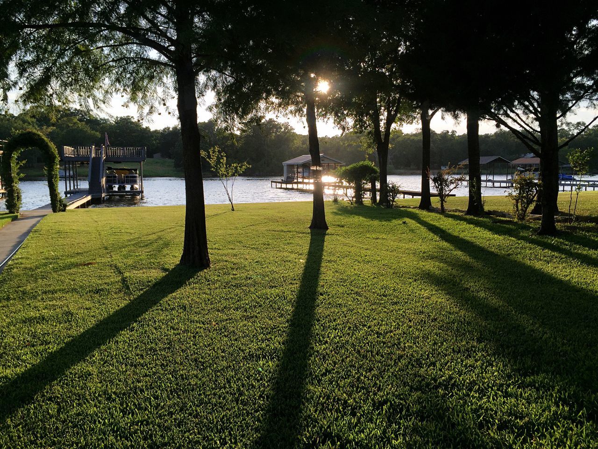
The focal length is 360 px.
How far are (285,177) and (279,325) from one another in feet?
172

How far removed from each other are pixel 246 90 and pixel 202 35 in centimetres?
273

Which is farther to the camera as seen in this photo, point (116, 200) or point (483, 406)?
point (116, 200)

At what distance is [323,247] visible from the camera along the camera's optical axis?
24.8ft

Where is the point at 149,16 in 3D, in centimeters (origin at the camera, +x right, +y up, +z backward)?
(-216, 301, -527)

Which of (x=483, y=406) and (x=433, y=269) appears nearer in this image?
(x=483, y=406)

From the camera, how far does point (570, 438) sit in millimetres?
2174

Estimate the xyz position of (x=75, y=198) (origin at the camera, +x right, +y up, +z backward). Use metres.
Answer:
(-16.57, 1.96, -27.00)

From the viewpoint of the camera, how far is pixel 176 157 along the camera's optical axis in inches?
3095

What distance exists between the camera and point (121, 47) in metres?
6.49

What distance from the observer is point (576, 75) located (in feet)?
20.8

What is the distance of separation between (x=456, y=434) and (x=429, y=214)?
35.9 ft

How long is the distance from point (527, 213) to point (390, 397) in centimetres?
1153

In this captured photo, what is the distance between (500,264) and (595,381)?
3.60 meters

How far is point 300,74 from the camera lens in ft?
21.7

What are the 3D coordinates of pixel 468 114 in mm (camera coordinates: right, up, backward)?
(3409, 2215, -7332)

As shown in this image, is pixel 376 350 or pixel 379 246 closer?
pixel 376 350

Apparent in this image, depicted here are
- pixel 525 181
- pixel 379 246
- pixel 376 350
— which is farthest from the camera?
pixel 525 181

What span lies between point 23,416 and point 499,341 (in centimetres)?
379

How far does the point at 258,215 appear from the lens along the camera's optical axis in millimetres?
13281

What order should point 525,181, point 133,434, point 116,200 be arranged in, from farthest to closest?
point 116,200 → point 525,181 → point 133,434

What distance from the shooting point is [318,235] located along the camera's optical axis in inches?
355

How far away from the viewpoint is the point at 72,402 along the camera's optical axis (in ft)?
8.39
